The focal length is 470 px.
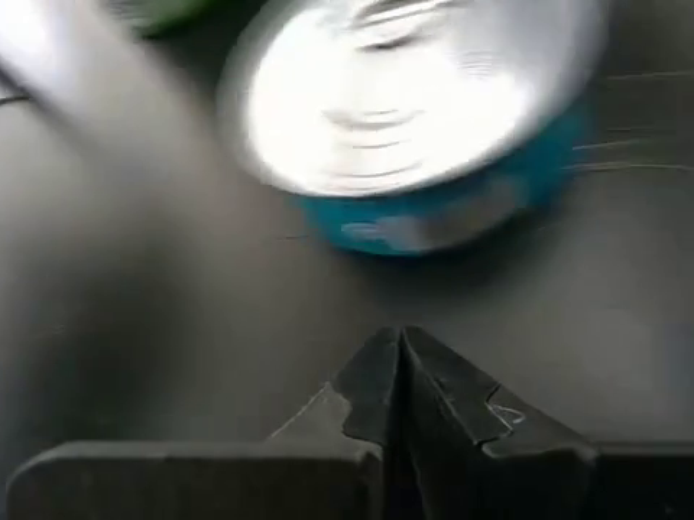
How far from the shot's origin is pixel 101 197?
18.6cm

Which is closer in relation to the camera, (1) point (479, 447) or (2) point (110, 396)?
(1) point (479, 447)

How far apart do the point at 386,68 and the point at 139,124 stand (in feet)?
0.420

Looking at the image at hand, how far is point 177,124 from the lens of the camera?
0.188 m

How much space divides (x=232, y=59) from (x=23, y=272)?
118 mm

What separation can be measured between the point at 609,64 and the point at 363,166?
78 mm

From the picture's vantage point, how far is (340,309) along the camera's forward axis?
0.125 metres

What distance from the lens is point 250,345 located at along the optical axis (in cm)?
13.1

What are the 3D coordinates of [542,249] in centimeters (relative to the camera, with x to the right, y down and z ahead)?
(4.7, -0.3, 11.1)

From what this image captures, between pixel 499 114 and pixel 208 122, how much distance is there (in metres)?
0.120

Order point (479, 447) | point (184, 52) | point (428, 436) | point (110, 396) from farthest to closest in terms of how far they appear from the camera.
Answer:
point (184, 52) > point (110, 396) > point (428, 436) > point (479, 447)

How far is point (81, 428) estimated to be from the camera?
0.462 ft

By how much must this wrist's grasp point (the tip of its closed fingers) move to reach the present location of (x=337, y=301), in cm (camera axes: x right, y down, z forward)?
(-1.5, -0.9, 1.7)

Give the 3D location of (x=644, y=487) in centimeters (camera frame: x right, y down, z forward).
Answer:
(2.3, 1.7, 3.5)

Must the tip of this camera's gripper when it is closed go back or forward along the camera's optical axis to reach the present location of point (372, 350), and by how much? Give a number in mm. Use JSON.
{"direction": "back", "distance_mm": 19}

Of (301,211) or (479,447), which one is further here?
(301,211)

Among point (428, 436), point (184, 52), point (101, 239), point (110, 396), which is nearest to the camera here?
point (428, 436)

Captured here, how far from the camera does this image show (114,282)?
162 mm

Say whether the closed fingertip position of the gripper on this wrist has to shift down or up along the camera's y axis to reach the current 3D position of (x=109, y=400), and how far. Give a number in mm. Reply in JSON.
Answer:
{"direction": "down", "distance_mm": 22}

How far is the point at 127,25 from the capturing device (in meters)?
0.218

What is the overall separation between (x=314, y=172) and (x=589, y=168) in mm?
68

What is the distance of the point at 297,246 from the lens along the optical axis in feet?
0.457

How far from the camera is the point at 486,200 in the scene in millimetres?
106

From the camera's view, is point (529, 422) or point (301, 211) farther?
point (301, 211)

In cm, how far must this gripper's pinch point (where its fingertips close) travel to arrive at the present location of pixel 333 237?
3.5

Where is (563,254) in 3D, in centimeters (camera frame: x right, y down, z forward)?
(5.1, -0.1, 10.9)
